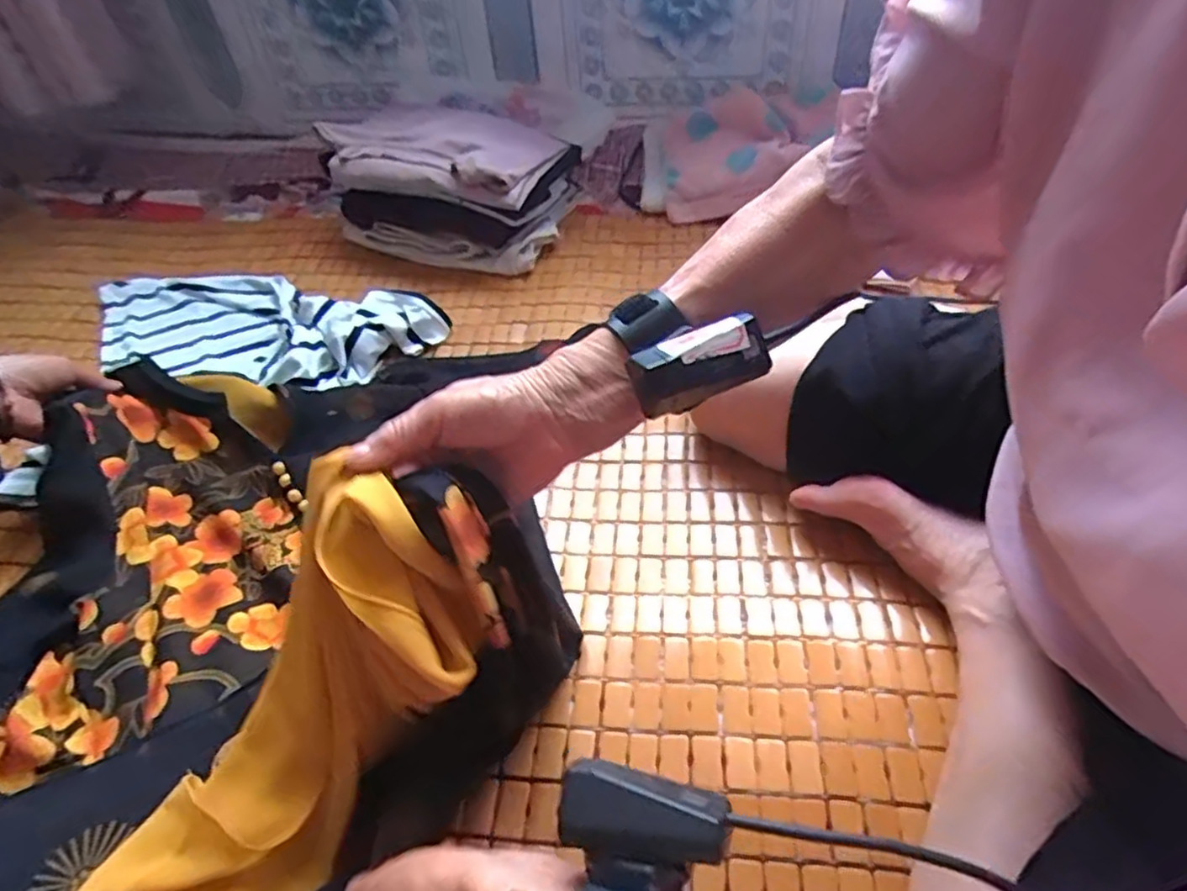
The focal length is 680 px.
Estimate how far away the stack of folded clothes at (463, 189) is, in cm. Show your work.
Endpoints: (321, 159), (579, 193)
Physical span: about 34.3 cm
Apparent span = sqrt((579 - 321)^2 + (193 - 159)^2) = 260 px
Depth = focal length * physical span / apparent span = 680 * 34.3 / 260 = 89.7 cm
